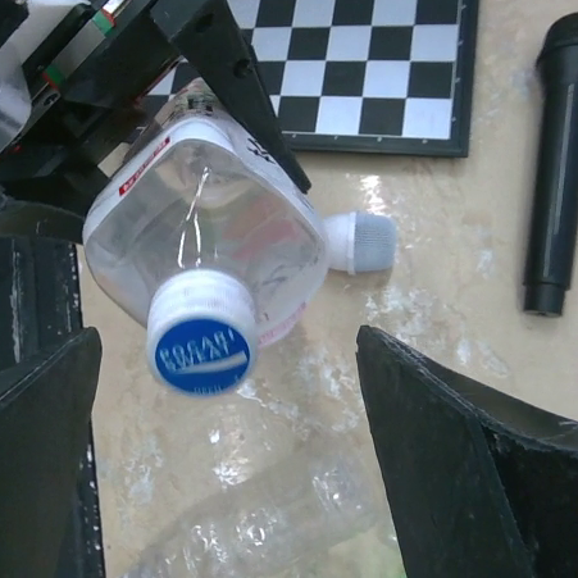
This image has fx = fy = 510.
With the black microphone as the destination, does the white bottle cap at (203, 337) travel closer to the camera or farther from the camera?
farther
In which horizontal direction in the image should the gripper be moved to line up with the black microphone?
right
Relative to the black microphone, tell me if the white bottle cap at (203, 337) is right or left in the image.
left
